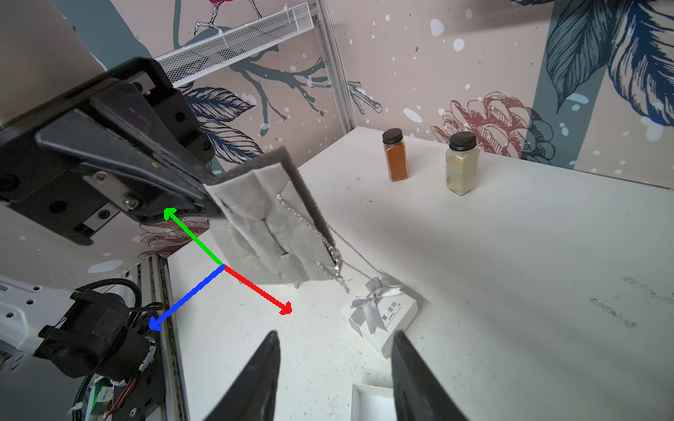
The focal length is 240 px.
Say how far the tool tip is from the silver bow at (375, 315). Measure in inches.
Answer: Right now, the silver bow at (375, 315) is 9.3 inches from the gripper tips.
